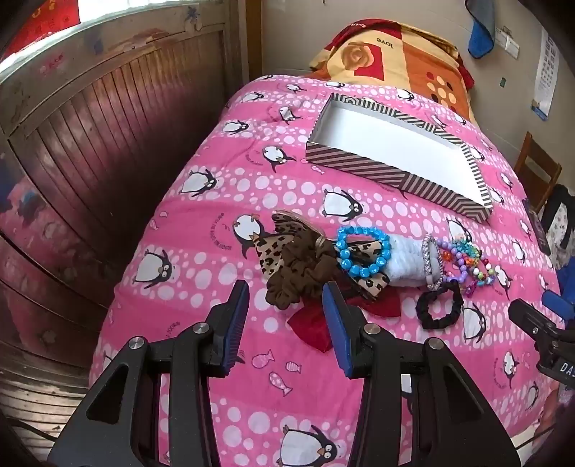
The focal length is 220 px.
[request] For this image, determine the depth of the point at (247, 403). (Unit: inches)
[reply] 5.7
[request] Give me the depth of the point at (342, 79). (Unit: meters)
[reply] 0.509
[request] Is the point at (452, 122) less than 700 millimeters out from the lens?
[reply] Yes
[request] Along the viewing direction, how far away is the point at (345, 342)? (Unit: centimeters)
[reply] 7.2
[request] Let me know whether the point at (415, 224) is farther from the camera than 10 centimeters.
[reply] Yes
